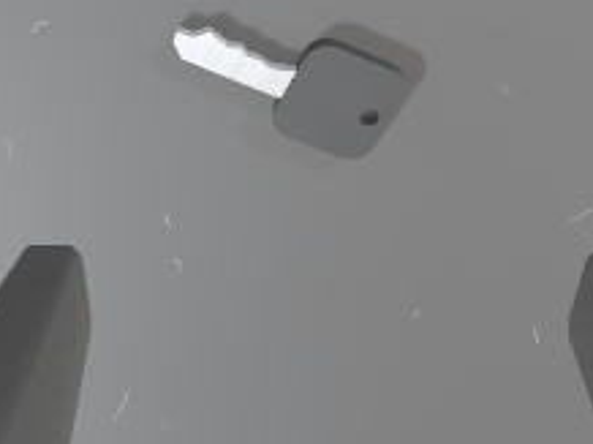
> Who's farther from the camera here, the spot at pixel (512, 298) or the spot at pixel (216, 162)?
spot at pixel (512, 298)
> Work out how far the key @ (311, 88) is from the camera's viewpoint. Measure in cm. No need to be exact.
15
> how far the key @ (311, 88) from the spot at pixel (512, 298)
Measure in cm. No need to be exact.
8
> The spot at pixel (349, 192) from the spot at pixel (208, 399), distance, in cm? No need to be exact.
8
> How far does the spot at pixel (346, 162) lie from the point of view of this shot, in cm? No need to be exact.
17
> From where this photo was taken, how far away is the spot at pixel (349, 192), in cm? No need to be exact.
17
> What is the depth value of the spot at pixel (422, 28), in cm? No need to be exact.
15
